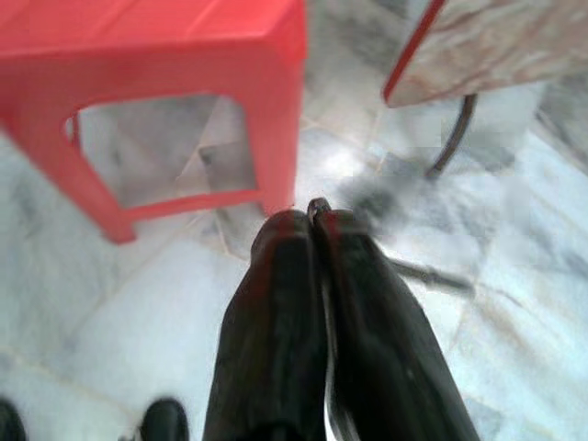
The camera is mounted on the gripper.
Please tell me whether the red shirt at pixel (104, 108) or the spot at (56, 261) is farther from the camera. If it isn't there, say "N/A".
N/A
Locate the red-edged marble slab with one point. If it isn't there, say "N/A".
(496, 46)
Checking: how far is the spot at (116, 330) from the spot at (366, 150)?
556 mm
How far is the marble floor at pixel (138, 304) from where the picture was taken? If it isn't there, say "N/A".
612 mm
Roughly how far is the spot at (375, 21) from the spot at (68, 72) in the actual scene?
767 mm
